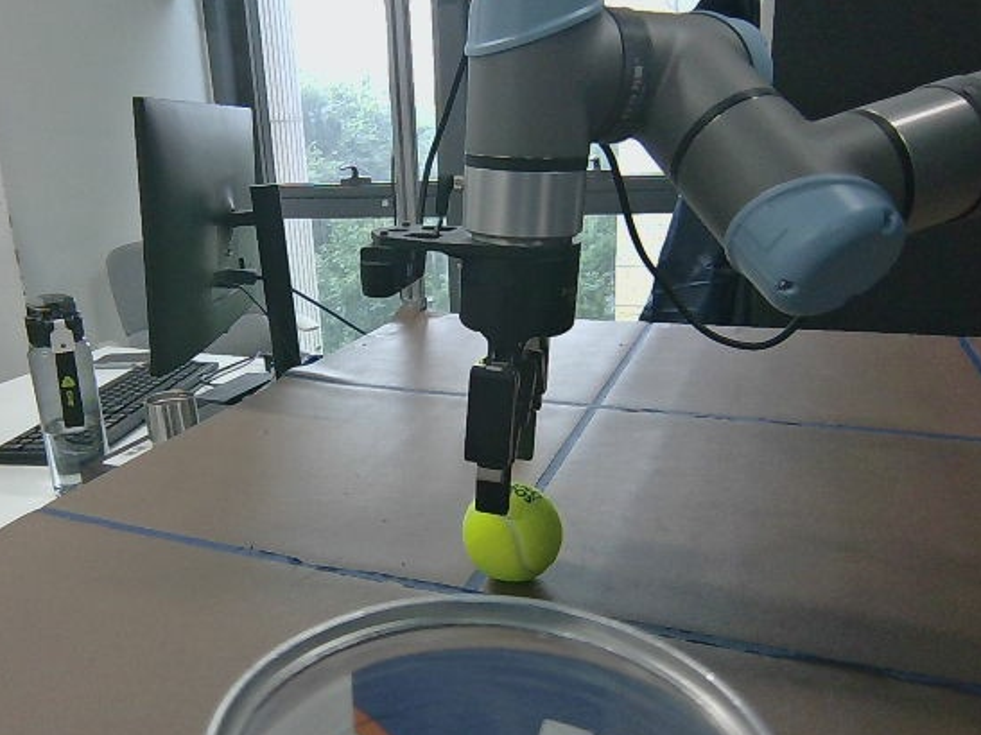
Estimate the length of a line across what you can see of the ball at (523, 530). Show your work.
Actual span ~ 6.5 cm
Edge pixels: (470, 555), (559, 514)
Apparent span = sqrt((559 - 470)**2 + (555 - 514)**2) = 98 px
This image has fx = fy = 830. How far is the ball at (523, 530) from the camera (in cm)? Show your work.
Depth = focal length * actual span / apparent span = 830 * 6.5 / 98 = 55.1 cm
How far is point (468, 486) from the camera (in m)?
0.728
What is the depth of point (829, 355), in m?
1.042
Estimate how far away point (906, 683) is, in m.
0.450
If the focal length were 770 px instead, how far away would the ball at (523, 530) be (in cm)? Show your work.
Depth = focal length * actual span / apparent span = 770 * 6.5 / 98 = 51.1 cm
